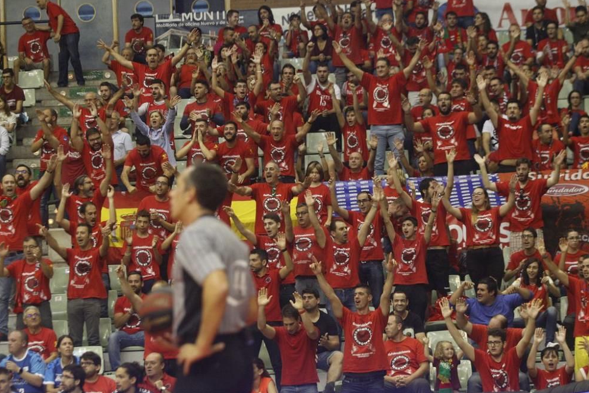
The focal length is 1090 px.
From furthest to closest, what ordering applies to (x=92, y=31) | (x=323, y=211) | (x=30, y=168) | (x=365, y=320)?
(x=92, y=31), (x=30, y=168), (x=323, y=211), (x=365, y=320)

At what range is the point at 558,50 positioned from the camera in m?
19.2

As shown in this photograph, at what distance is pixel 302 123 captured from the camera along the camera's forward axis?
54.7ft

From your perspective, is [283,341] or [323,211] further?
[323,211]

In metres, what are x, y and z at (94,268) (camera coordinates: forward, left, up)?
(13.80, 2.55, -0.91)

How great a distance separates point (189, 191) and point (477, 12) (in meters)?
16.0

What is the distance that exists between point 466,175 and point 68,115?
26.0 feet

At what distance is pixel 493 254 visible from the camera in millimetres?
13915

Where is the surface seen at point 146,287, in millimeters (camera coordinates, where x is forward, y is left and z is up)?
(13710, 1869, -1149)

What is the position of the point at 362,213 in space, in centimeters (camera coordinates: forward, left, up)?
(1448, -90, -23)

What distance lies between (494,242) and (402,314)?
6.42ft

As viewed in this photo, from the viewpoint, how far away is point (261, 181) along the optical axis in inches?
651

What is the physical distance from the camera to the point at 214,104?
16968 mm

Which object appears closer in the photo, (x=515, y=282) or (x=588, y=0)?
(x=515, y=282)

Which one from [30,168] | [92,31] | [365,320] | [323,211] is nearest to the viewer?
[365,320]

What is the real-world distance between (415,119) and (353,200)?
249cm

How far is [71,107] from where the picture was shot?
1773 centimetres

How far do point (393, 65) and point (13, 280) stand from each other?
26.8 ft

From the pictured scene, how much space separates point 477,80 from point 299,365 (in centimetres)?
602

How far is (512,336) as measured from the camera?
12.1 metres

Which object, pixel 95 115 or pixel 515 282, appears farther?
pixel 95 115

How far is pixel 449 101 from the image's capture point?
16.2 metres

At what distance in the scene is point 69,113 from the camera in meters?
19.7
